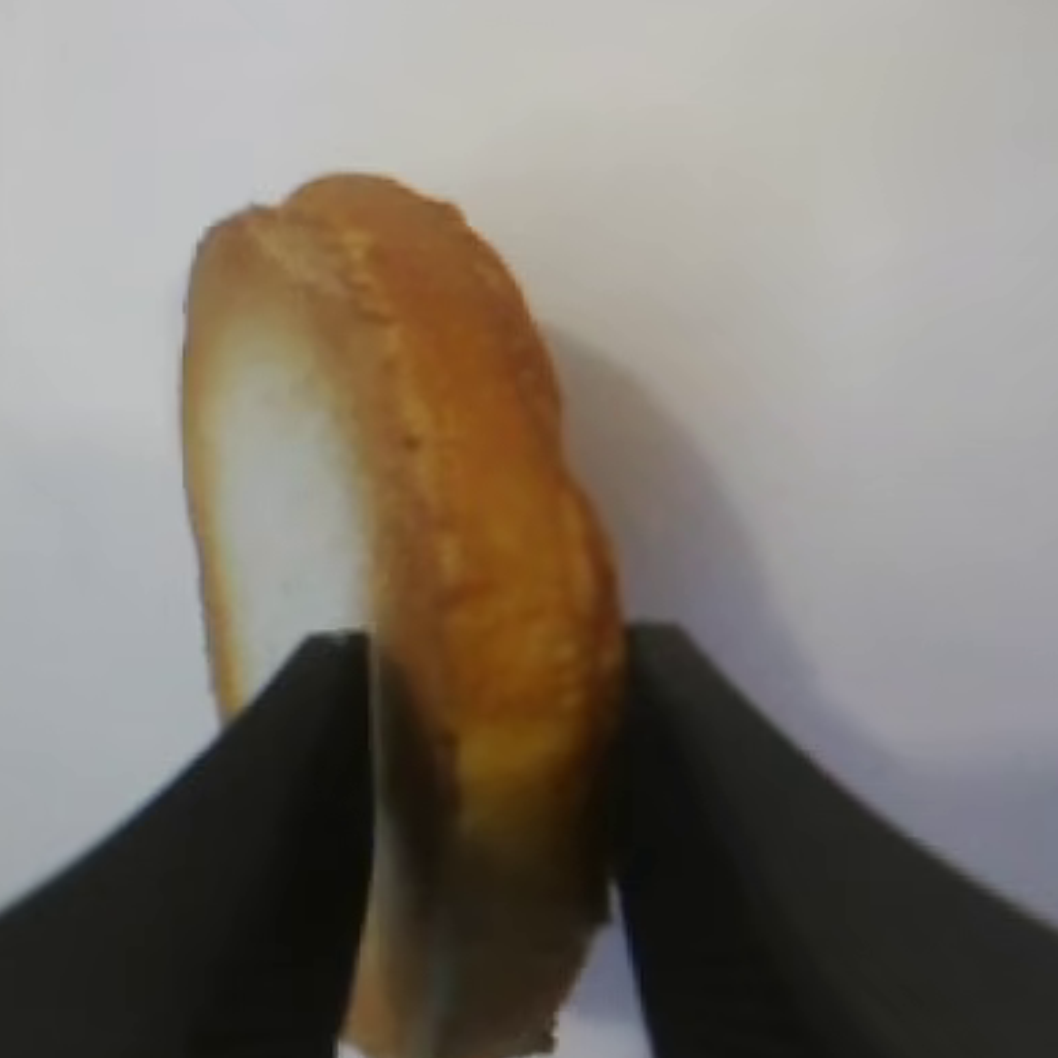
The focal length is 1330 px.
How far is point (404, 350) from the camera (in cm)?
11.4
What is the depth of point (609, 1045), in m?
0.198
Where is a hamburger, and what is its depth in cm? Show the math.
Position in the image: (399, 614)
Opposite edges: (284, 197), (539, 1052)
Size in the image = sqrt((539 - 284)^2 + (1052 - 197)^2) = 892 px
True size ≈ 8.5 cm
Depth = focal length * true size / size in the image = 1330 * 8.5 / 892 = 12.7 cm
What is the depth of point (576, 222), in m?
0.171
